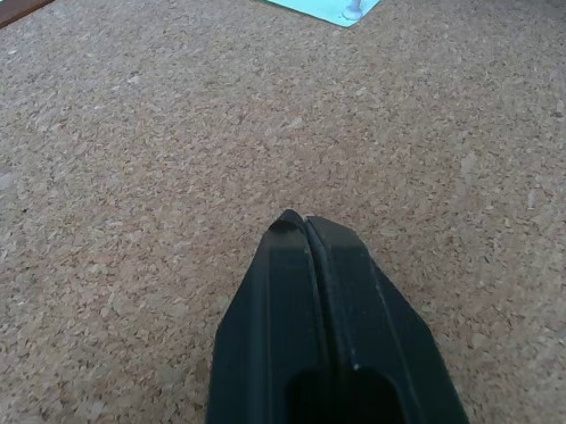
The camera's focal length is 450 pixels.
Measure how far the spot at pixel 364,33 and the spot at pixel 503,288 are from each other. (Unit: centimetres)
10.6 cm.

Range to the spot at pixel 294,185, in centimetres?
12.0 cm.

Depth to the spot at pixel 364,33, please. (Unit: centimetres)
16.4 cm.

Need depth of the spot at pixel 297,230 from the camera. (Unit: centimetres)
9.2 cm.

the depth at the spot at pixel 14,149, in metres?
0.134 m.

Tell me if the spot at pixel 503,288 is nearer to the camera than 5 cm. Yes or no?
No.

